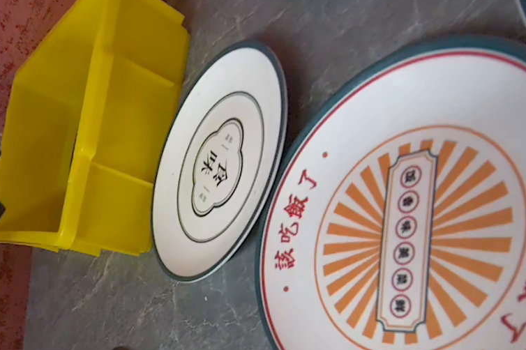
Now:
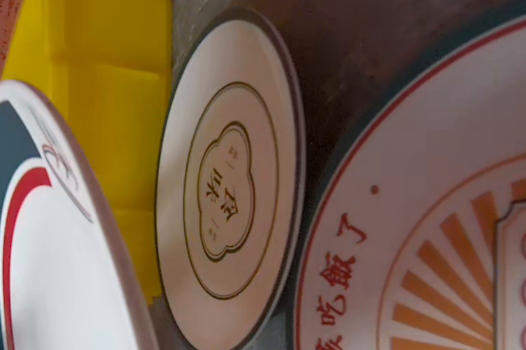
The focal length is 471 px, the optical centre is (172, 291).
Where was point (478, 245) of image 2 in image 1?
[379, 181]
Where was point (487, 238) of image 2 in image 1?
[383, 177]
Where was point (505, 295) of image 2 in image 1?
[390, 206]
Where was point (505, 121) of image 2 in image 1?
[399, 115]
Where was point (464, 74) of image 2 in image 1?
[381, 87]
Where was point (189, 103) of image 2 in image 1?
[197, 104]
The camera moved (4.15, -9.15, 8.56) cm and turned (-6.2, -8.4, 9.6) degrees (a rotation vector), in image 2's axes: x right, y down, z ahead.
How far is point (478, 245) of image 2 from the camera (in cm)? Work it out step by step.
Match in image 1: (379, 181)
Lens distortion: small, but non-square pixels can throw off triangulation
Depth ≈ 14.8 cm
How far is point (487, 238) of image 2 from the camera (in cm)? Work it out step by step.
Match in image 1: (383, 177)
Lens distortion: small, but non-square pixels can throw off triangulation
Depth ≈ 14.6 cm
